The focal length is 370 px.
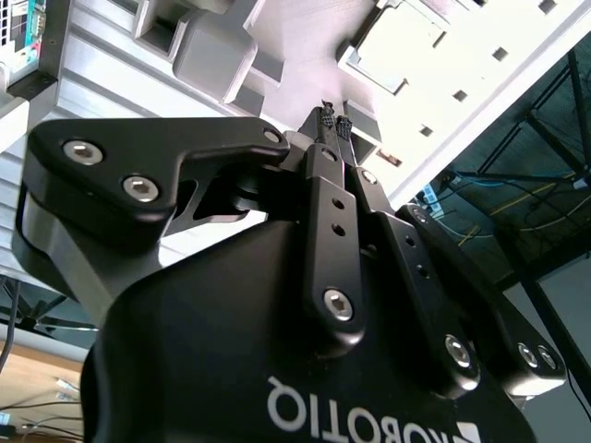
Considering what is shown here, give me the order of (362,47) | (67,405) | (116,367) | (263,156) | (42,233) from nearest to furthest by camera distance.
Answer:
1. (116,367)
2. (42,233)
3. (263,156)
4. (362,47)
5. (67,405)

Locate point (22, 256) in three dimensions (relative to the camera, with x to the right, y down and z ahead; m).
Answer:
(-0.068, 0.009, 0.091)

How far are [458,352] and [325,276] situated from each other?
32 mm

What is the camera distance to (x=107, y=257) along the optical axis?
2.97 inches

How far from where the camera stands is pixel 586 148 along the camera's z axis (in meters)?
0.94

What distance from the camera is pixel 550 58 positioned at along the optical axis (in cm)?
27.8

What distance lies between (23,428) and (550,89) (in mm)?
1996

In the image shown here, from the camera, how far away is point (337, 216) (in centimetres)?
9.7

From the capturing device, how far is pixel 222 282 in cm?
7.1

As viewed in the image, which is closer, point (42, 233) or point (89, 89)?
point (42, 233)

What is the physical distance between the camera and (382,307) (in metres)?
0.09

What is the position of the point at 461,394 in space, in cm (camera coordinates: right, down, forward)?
(3.4, 3.6, 7.4)

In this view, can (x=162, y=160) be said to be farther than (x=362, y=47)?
No

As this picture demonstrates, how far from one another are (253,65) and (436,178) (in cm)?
118.6

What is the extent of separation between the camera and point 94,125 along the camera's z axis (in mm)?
84

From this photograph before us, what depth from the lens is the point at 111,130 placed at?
0.09 meters

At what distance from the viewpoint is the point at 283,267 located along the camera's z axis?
0.08 meters

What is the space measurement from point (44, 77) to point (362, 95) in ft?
0.83

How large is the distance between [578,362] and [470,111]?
1069mm

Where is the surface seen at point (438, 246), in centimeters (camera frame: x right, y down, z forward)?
(4.5, 0.8, 11.3)

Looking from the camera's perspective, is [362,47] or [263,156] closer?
[263,156]

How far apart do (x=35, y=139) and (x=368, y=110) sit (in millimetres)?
277

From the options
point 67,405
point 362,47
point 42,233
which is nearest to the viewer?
point 42,233
